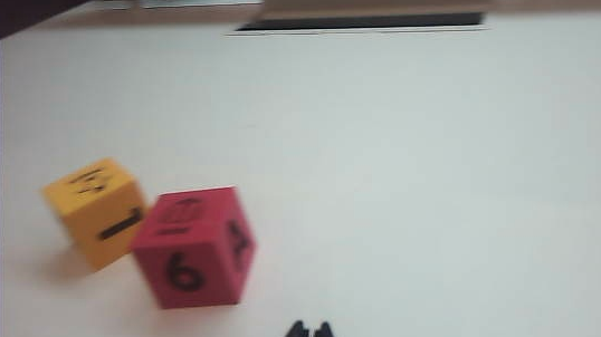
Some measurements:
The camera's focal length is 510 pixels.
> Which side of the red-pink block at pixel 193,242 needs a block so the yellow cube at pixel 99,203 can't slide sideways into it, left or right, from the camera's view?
Left
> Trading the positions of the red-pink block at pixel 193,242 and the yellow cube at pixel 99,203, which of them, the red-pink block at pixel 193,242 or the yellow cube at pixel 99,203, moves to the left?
The red-pink block
